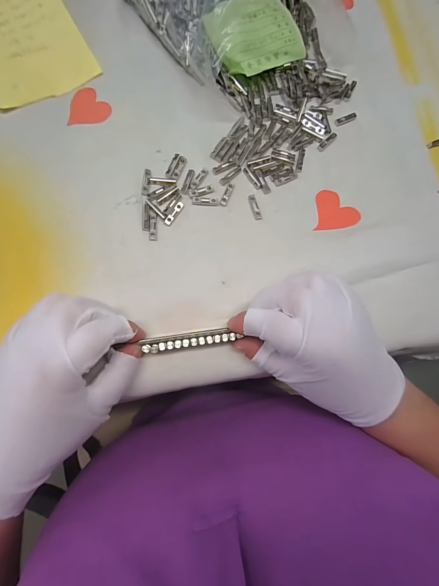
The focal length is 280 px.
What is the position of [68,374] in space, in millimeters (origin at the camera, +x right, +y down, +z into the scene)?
(-89, 48, 165)

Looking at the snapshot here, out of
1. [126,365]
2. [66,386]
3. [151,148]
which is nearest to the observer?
[66,386]

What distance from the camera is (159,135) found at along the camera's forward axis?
257 mm

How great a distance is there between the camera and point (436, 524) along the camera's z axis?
6.47 inches

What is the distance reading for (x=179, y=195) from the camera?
0.249 metres

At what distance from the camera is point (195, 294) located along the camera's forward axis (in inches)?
9.42

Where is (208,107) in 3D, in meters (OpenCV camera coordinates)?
(-0.011, -0.178, 0.267)

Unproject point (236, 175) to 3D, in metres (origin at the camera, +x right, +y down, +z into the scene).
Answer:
(0.016, -0.109, 0.259)

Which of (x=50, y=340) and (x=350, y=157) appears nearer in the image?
(x=50, y=340)

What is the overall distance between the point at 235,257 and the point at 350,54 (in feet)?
0.840

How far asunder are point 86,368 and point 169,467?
0.094m

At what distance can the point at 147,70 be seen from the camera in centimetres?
26.3

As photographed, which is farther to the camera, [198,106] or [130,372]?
[198,106]

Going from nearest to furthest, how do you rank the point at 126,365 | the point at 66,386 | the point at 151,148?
the point at 66,386 < the point at 126,365 < the point at 151,148

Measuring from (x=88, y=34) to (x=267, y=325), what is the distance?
0.314 meters

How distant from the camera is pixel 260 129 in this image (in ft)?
0.880

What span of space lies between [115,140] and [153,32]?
0.121 m

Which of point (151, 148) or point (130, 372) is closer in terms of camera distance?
point (130, 372)

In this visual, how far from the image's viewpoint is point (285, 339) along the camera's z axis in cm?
18.2

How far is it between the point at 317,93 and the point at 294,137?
0.180 feet

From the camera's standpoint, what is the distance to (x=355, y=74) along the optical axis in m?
0.290

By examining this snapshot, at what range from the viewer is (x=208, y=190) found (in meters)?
0.252
